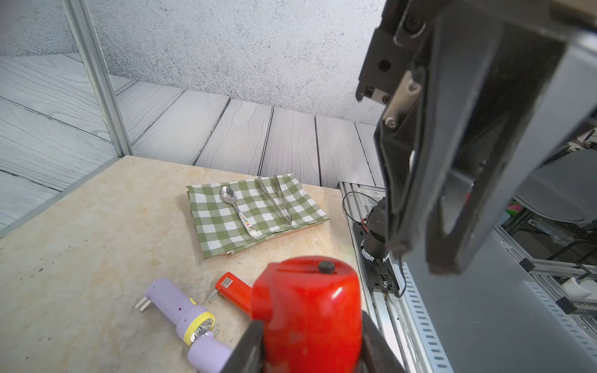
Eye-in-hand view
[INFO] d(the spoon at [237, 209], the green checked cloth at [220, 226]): 61 millimeters
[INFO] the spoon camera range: 518 millimeters
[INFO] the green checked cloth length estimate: 311 millimeters
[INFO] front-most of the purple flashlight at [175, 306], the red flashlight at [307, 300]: The red flashlight
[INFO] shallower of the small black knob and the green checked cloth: The small black knob
